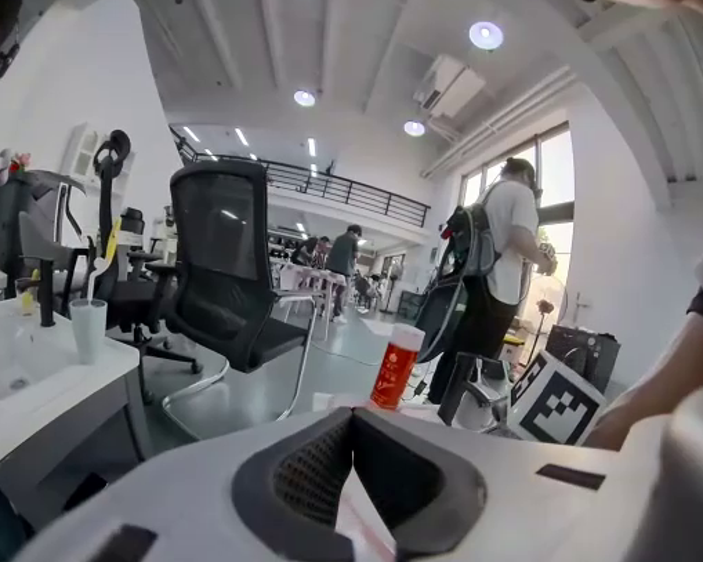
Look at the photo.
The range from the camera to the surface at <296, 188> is 5.97 m.
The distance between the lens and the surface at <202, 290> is 0.69 m.
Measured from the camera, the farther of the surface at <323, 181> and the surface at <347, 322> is the surface at <323, 181>.
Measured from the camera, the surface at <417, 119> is 4.92 m away.
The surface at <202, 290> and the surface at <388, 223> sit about 5.98 m from each other.
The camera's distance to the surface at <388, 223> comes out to 6.15 m.
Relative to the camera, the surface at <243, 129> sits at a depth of 5.02 m.
